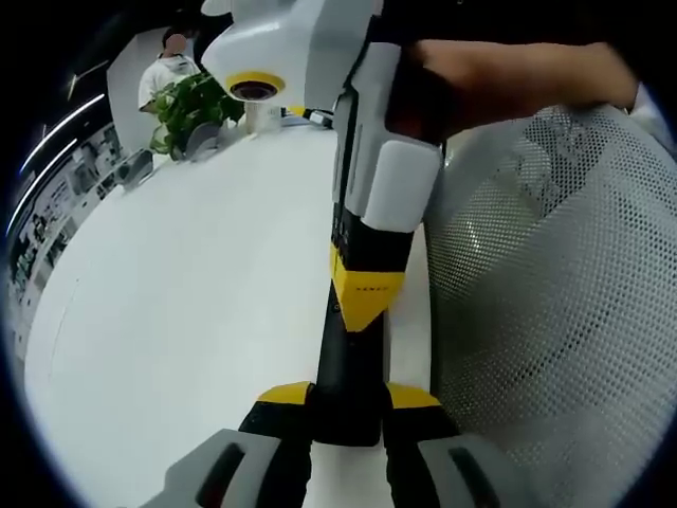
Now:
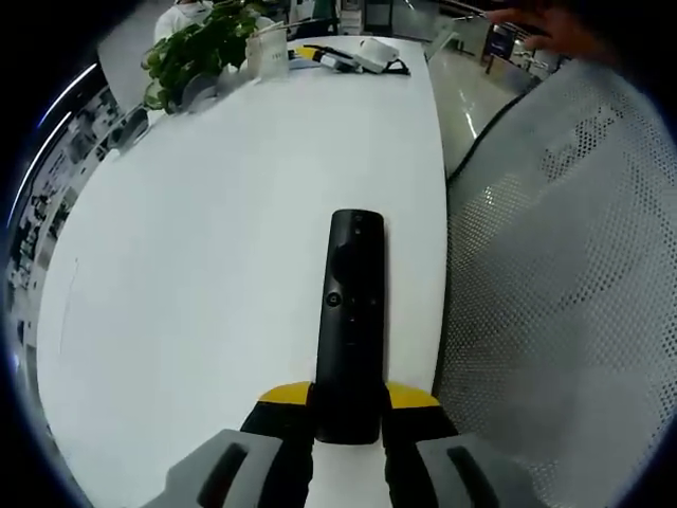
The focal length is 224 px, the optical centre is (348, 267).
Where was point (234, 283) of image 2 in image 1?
[236, 301]
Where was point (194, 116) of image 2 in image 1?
[196, 165]
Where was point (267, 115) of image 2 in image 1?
[264, 165]
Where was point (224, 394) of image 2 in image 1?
[220, 405]
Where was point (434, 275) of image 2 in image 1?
[420, 286]
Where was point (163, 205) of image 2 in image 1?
[168, 237]
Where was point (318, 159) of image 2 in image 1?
[312, 200]
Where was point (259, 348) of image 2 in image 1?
[258, 358]
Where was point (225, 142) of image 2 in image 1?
[228, 187]
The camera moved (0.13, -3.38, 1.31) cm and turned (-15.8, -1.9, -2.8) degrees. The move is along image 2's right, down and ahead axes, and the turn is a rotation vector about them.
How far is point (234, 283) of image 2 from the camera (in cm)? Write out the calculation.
In image 1: (236, 301)
Lens distortion: too large to triangulate
Depth ≈ 15.0 cm
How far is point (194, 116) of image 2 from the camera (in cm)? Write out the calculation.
In image 1: (196, 165)
Lens distortion: too large to triangulate
Depth ≈ 29.0 cm
